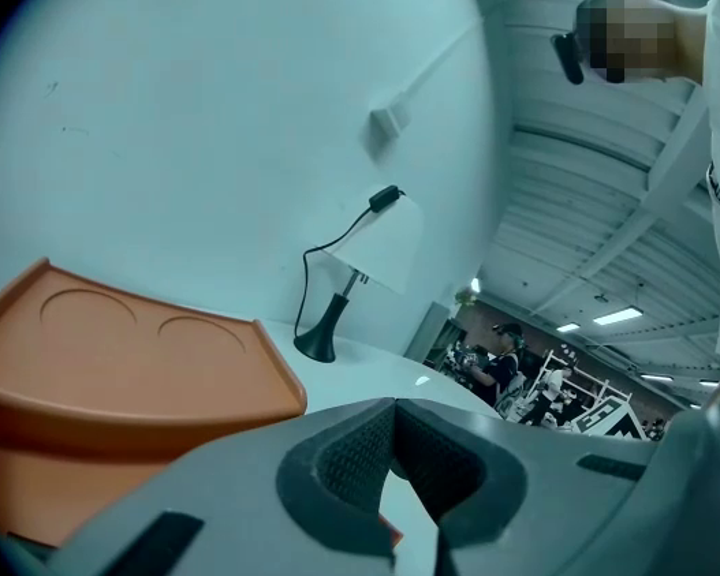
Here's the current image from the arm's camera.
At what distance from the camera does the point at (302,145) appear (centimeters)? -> 35.6 centimeters.
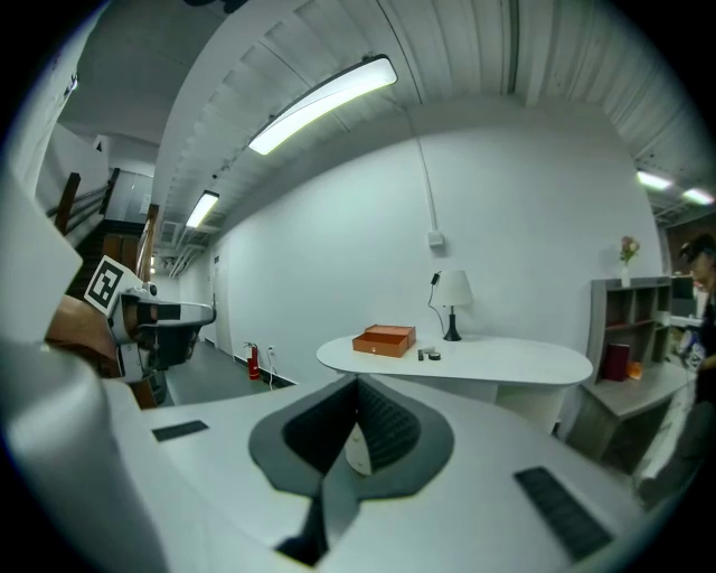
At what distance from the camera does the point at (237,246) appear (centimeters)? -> 221.3 centimeters.
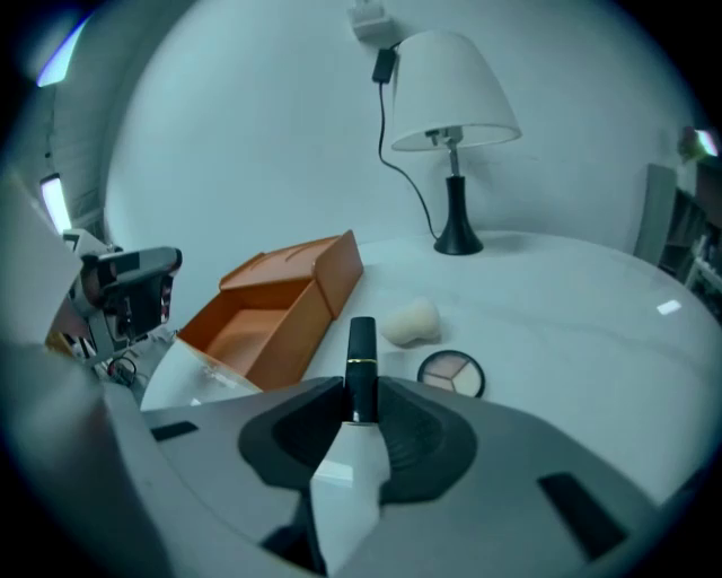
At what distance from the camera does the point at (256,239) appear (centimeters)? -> 53.5 centimeters.
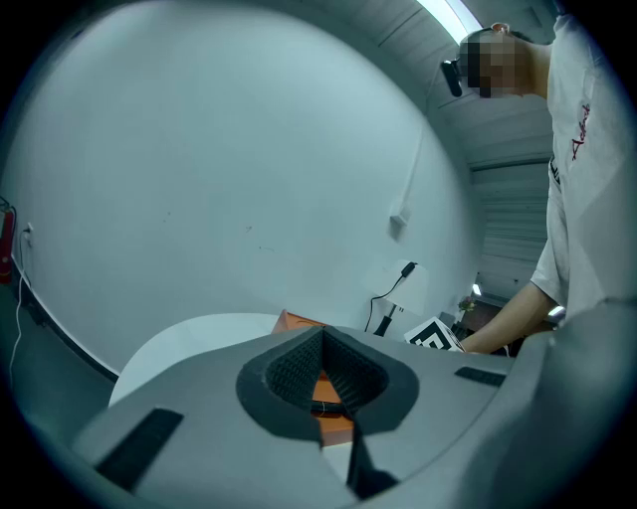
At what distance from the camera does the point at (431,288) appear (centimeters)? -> 89.7 centimeters.
